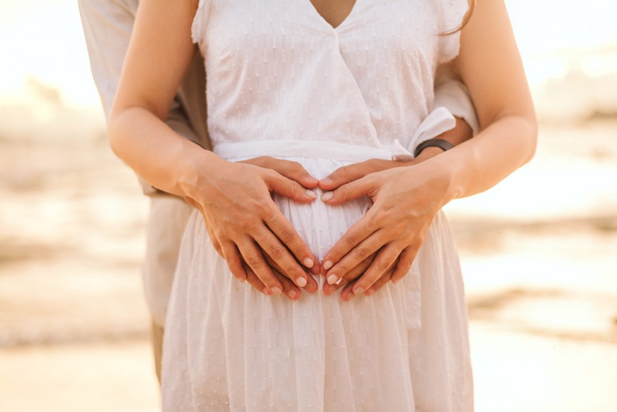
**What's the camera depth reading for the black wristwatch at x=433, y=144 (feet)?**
The depth is 4.8 feet.

